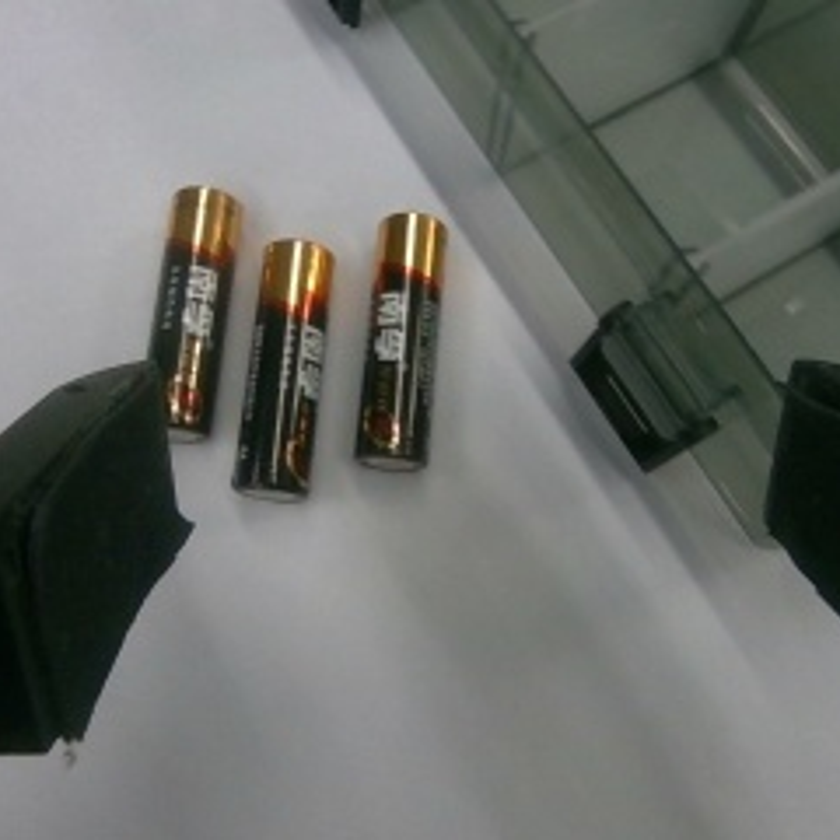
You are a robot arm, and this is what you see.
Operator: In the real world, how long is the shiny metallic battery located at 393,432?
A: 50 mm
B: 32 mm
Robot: A
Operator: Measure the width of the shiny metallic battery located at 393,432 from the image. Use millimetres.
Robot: 13 mm
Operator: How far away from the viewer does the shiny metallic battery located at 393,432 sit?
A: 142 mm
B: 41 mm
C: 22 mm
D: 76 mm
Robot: A
